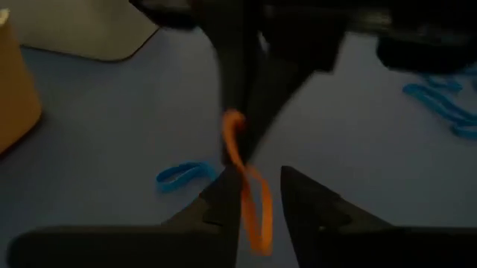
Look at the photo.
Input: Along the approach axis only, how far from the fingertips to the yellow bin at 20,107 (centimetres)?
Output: About 7.4 centimetres
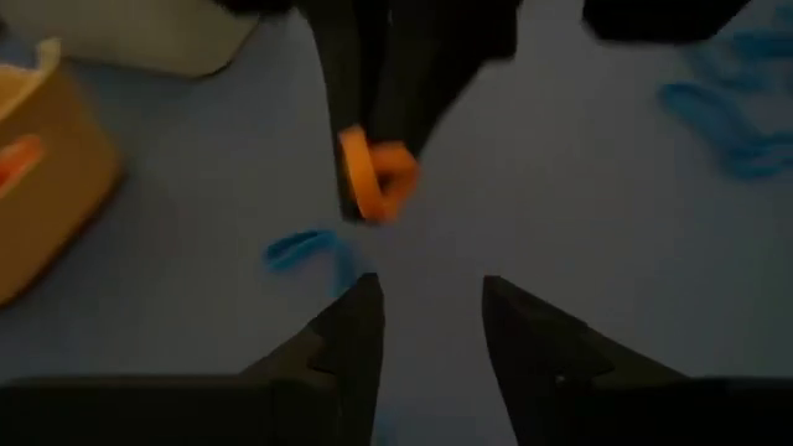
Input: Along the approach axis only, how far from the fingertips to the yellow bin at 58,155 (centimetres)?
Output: About 10.5 centimetres
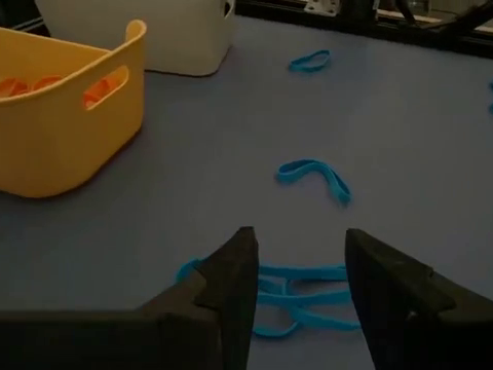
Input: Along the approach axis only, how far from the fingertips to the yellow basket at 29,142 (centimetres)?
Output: About 7.6 centimetres
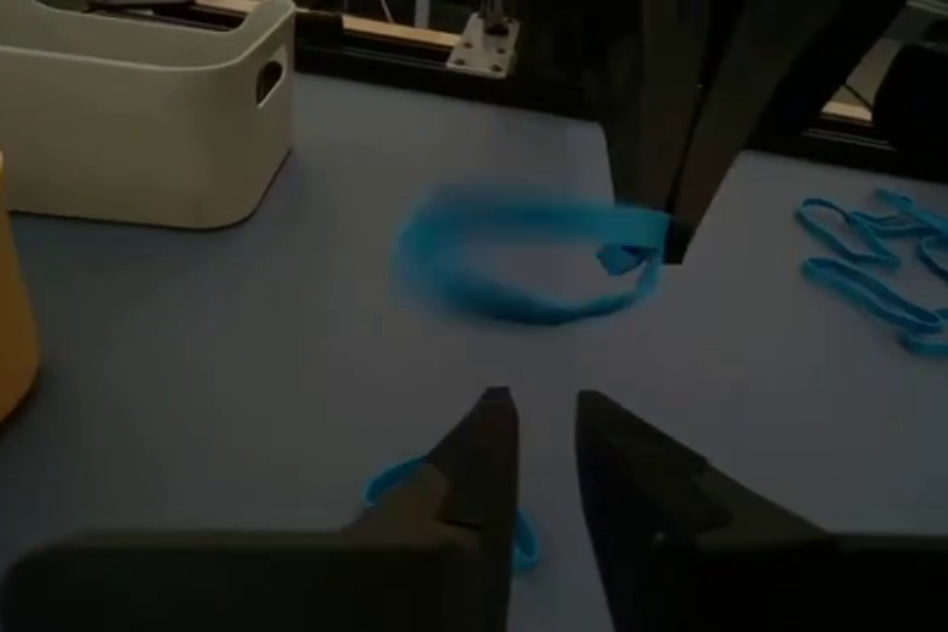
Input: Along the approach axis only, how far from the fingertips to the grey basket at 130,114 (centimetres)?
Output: About 15.2 centimetres
